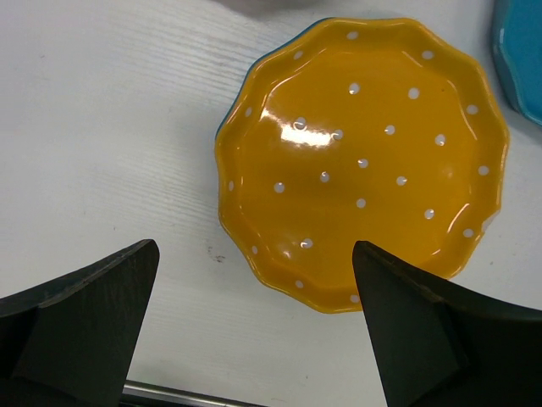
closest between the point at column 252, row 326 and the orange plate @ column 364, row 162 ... orange plate @ column 364, row 162
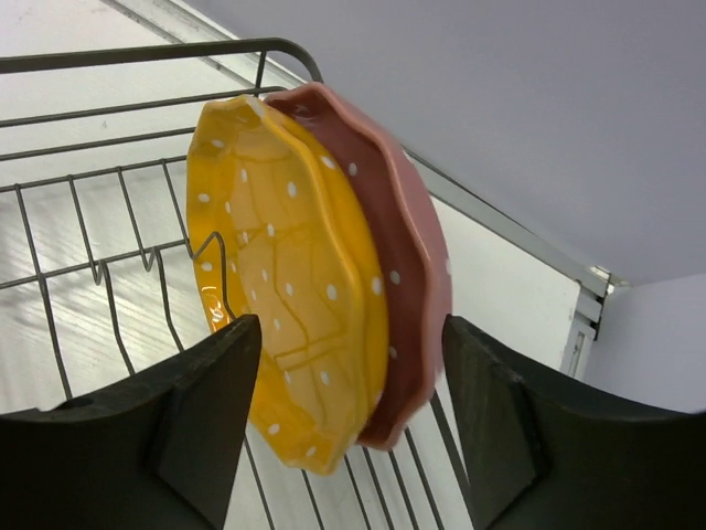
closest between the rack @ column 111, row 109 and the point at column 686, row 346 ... rack @ column 111, row 109
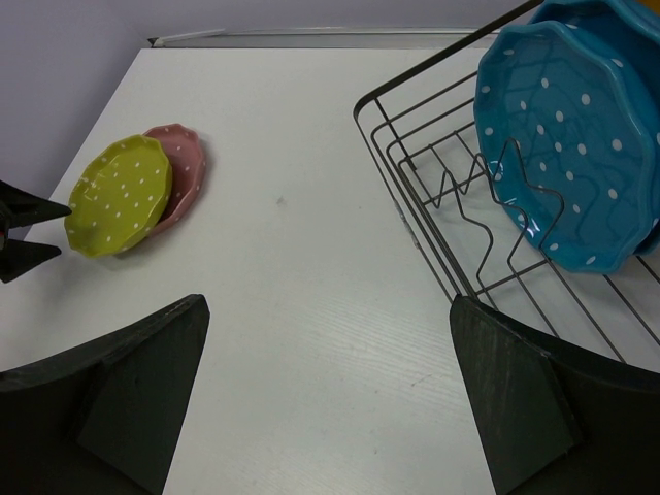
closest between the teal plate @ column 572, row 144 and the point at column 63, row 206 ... teal plate @ column 572, row 144
